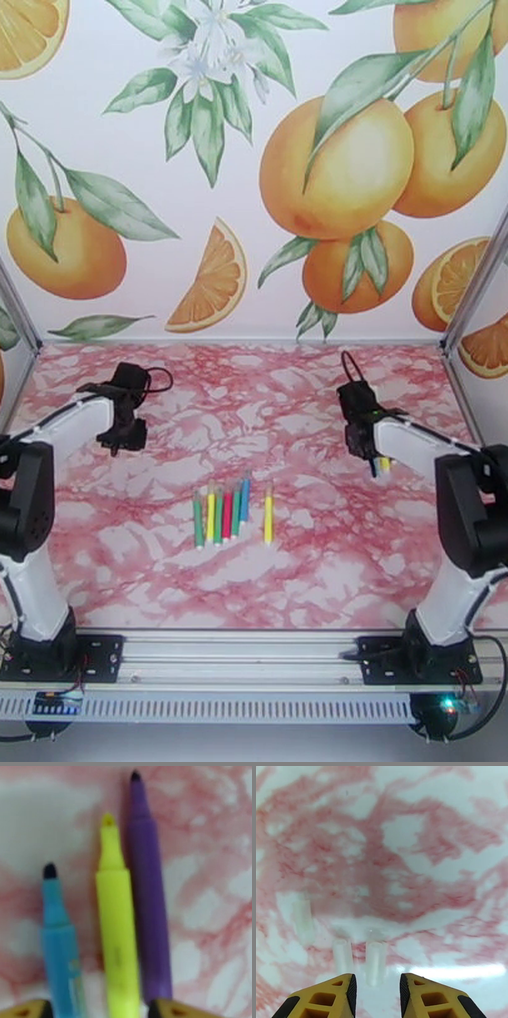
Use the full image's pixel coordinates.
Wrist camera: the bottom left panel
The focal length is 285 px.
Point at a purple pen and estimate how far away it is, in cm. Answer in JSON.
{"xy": [148, 883], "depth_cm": 12.7}
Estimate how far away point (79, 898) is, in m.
0.127
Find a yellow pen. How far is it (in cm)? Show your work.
Pixel: (117, 938)
Edges: (100, 937), (135, 934)
Apparent span = √((135 − 100)² + (937 − 934)²) = 35 px
Real span ≈ 1.5 cm
Distance = focal length × real span ÷ apparent span = 285 × 1.5 ÷ 35 = 12.2 cm
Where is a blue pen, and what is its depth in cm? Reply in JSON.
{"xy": [62, 952], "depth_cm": 10.8}
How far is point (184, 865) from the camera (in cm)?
15.0
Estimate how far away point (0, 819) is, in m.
0.114
